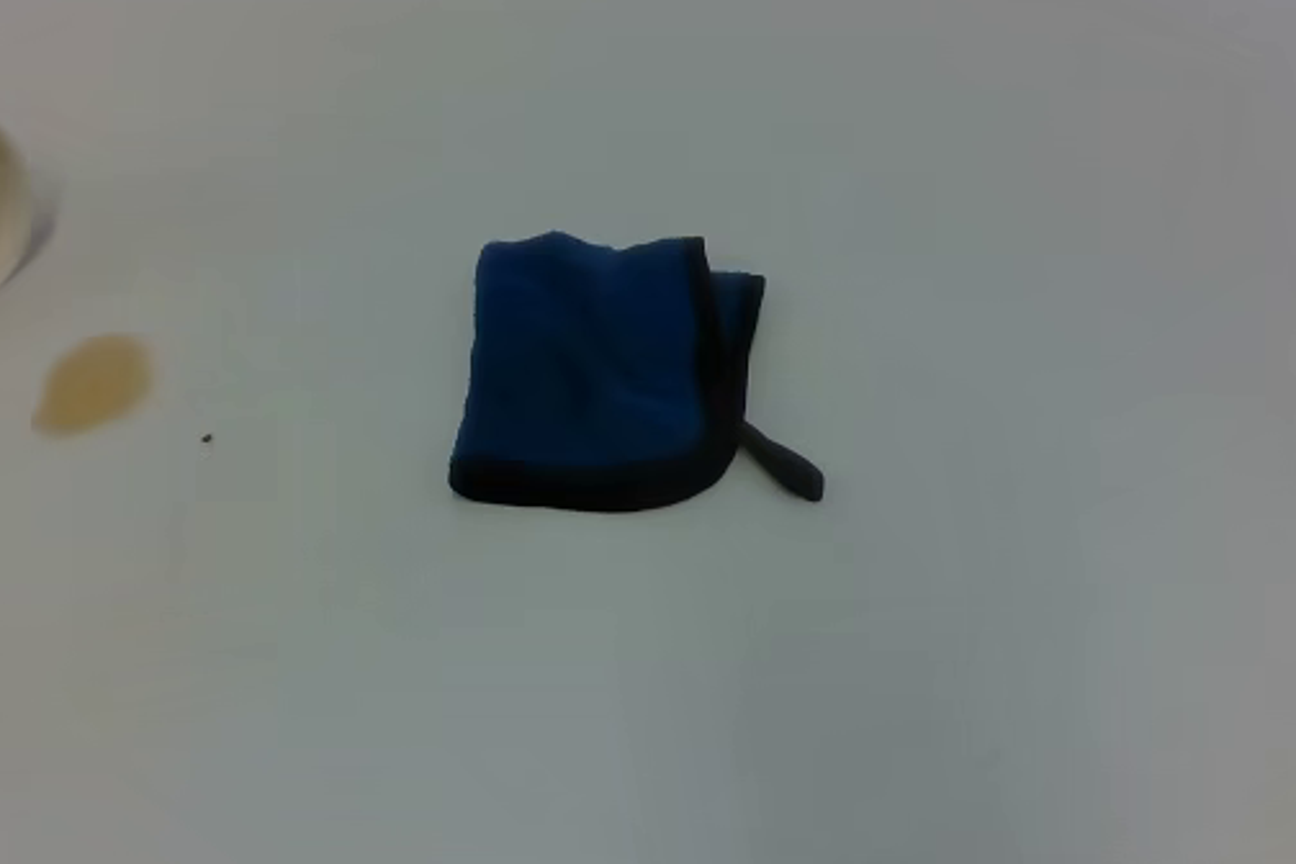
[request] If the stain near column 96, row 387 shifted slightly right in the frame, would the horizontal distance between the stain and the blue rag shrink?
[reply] Yes
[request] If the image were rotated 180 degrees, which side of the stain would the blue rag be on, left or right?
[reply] Left
